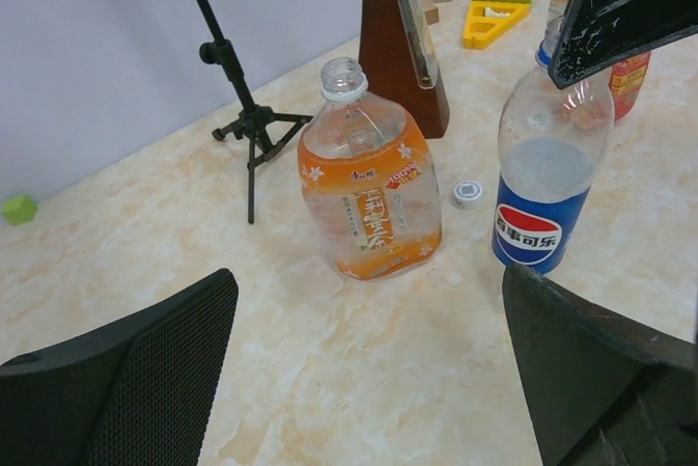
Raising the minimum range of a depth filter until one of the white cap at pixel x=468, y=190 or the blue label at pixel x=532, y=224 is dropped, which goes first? the blue label
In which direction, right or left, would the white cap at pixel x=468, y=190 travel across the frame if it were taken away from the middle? right
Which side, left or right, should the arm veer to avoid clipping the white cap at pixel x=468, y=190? left
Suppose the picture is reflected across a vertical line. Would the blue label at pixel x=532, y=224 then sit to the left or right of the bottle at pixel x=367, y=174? left
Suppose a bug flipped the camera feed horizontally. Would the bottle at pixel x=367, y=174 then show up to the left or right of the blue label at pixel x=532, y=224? right
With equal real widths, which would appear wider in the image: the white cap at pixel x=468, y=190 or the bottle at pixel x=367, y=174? the bottle
